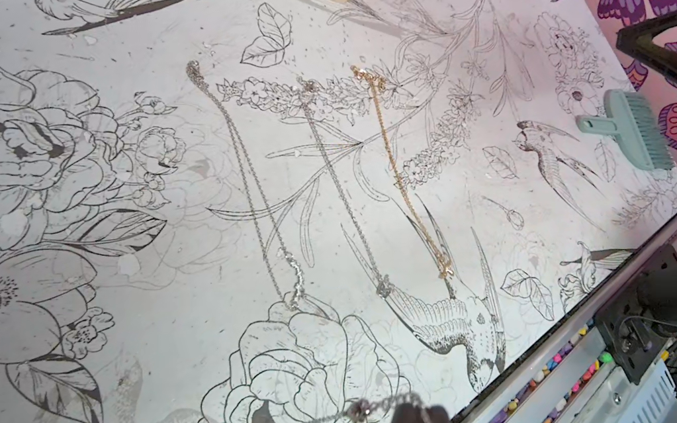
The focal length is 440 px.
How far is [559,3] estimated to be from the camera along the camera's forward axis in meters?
0.606

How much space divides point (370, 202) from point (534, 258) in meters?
0.179

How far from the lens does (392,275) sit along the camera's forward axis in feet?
1.144

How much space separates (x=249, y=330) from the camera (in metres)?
0.298

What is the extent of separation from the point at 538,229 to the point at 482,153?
0.304ft

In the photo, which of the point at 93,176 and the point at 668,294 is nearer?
the point at 93,176

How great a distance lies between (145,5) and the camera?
1.130 ft

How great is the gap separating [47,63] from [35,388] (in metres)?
0.177

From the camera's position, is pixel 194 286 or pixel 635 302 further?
pixel 635 302

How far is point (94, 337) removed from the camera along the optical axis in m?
0.270

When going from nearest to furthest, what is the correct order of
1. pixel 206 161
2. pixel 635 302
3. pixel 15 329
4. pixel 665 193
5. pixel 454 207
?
pixel 15 329, pixel 206 161, pixel 454 207, pixel 635 302, pixel 665 193

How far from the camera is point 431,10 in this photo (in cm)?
47.4

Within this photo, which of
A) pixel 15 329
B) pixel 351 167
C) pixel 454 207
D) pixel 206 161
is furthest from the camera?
pixel 454 207

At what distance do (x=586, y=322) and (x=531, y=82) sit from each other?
0.272 meters

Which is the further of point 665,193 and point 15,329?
point 665,193

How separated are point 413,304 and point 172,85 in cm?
22.8

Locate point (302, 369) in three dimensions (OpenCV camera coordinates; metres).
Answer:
(-0.019, 0.093, 0.302)

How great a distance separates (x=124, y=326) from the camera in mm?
276

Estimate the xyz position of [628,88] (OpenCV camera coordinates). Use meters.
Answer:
(0.449, -0.178, 0.607)

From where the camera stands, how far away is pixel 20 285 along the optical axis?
0.266 m

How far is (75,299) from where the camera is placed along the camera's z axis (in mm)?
272

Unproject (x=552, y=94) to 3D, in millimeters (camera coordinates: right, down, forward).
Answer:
(273, -140, 518)

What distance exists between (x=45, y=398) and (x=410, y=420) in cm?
22.9
